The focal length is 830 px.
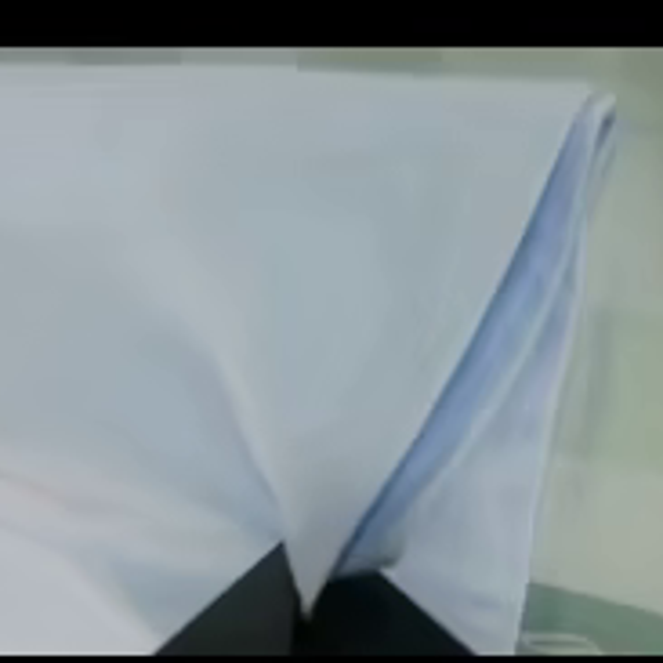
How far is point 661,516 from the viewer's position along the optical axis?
21.3 cm

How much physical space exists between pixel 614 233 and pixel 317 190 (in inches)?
3.17

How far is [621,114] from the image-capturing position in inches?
7.52

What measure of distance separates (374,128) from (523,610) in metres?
0.142

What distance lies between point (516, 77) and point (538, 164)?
2.1 centimetres

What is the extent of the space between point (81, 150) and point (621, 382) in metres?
0.172

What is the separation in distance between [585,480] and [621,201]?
73 mm

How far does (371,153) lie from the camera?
0.741ft

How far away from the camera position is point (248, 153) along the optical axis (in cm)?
24.1

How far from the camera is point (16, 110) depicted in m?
0.266

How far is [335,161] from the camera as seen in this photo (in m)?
0.231

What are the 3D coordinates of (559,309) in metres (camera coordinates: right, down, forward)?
(0.057, -0.005, 0.210)

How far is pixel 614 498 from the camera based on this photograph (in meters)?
0.218

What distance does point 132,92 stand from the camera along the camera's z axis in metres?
0.253

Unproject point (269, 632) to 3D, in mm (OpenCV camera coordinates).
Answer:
(-10, 50, 135)

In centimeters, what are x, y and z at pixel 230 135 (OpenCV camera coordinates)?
(-2.9, -5.6, 24.3)

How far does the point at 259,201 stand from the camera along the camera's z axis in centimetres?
24.3

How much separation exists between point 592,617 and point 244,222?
0.150 metres
